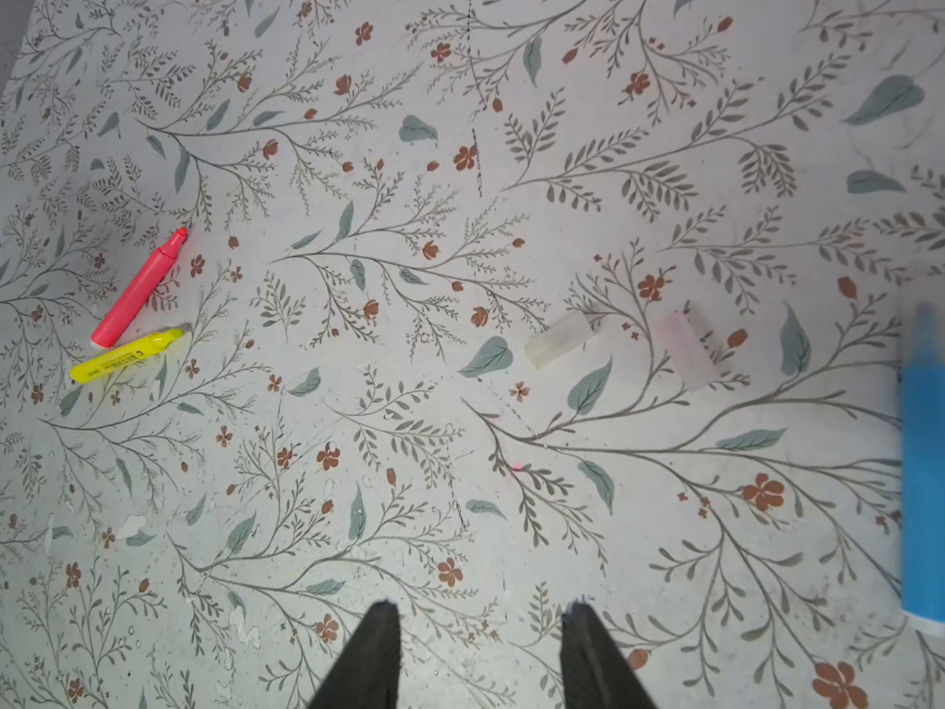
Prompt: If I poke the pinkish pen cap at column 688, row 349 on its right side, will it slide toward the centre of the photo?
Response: yes

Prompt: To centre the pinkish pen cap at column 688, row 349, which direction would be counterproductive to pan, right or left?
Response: left

